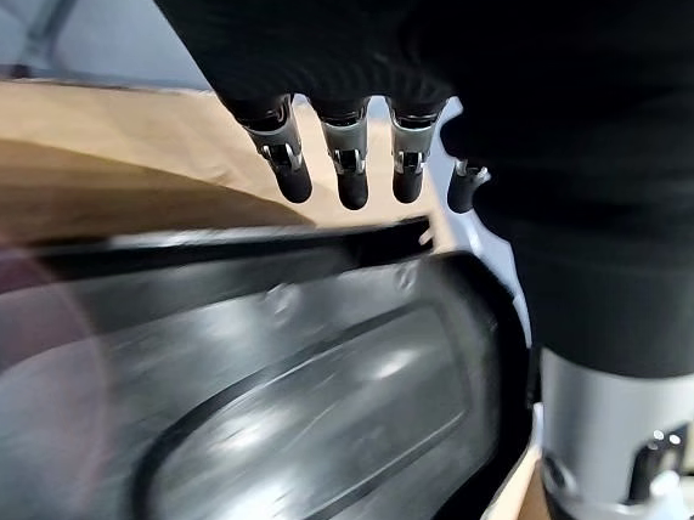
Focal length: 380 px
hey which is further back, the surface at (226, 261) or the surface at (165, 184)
The surface at (165, 184).
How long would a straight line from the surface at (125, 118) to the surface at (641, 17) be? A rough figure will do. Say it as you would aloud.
Seventeen centimetres.
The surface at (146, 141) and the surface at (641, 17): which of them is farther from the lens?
The surface at (146, 141).
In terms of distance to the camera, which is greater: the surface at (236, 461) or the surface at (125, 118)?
The surface at (125, 118).
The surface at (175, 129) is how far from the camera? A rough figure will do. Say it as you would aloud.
Seventeen centimetres.
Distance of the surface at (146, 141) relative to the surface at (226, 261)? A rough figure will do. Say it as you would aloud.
Six centimetres.
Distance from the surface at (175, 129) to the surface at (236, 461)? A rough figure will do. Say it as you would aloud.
Thirteen centimetres.
